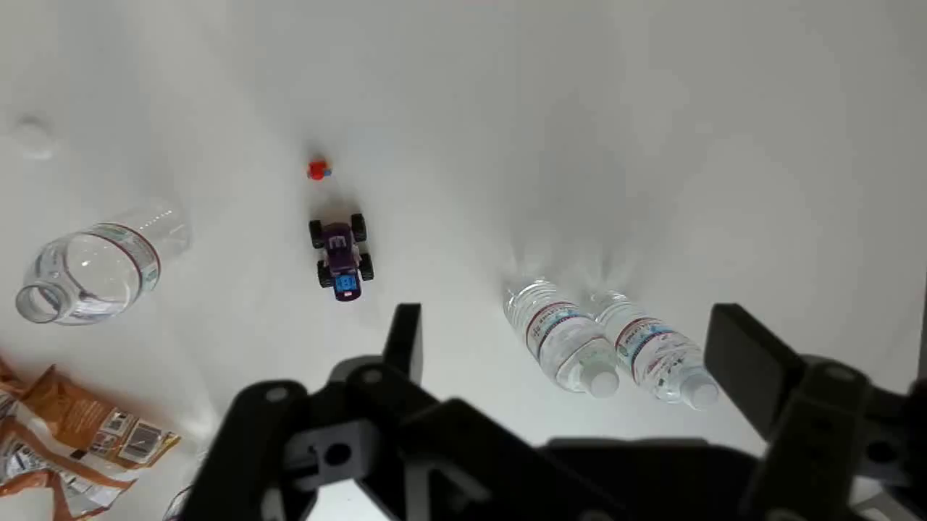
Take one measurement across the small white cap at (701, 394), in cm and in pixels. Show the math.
Real size ≈ 2.9 cm
Opposite edges: (688, 376), (709, 405)
Size in pixels = √((709 − 688)² + (405 − 376)²) = 36 px
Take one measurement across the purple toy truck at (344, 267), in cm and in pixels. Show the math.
Real size ≈ 7.4 cm
Opposite edges: (337, 223), (350, 300)
Size in pixels = √((350 − 337)² + (300 − 223)²) = 78 px
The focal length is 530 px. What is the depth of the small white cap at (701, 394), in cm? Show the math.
Depth = focal length × real size ÷ size in pixels = 530 × 2.9 ÷ 36 = 42.7 cm
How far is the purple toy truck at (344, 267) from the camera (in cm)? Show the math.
Depth = focal length × real size ÷ size in pixels = 530 × 7.4 ÷ 78 = 50.3 cm
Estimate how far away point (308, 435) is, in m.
0.108
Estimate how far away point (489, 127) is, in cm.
52.9
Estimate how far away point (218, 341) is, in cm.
53.5
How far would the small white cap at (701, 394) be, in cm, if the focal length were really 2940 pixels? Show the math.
Depth = focal length × real size ÷ size in pixels = 2940 × 2.9 ÷ 36 = 236.8 cm
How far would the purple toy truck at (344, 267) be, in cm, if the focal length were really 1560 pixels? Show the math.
Depth = focal length × real size ÷ size in pixels = 1560 × 7.4 ÷ 78 = 148.0 cm
